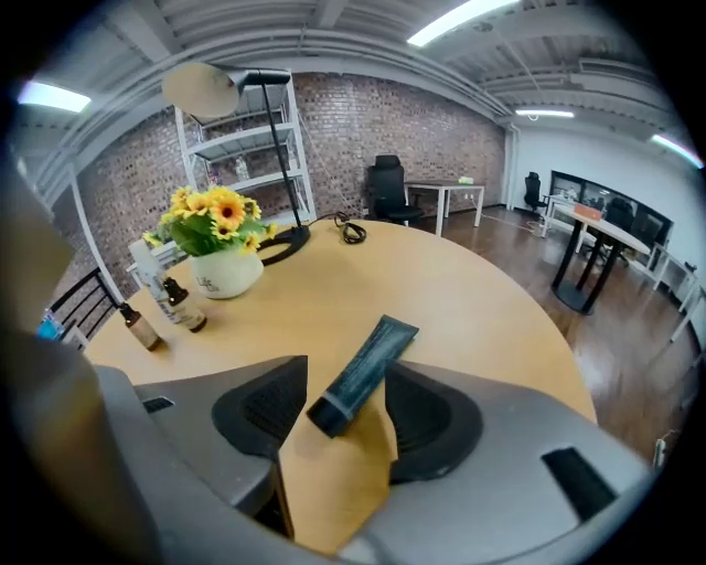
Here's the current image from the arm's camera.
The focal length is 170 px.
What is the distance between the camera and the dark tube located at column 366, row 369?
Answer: About 0.11 m.
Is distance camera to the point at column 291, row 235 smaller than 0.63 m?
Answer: Yes
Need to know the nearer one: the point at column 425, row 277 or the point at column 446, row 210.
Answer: Closer: the point at column 425, row 277
